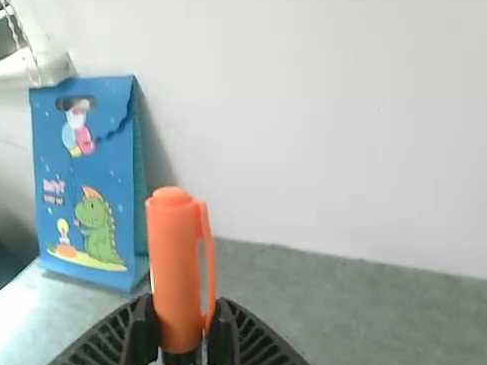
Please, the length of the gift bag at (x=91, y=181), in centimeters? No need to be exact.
28 centimeters
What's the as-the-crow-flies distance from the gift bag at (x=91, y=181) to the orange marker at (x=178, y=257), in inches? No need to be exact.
20 inches
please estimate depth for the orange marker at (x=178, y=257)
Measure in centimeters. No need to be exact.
11 centimeters
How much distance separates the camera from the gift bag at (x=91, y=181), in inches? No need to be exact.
24 inches
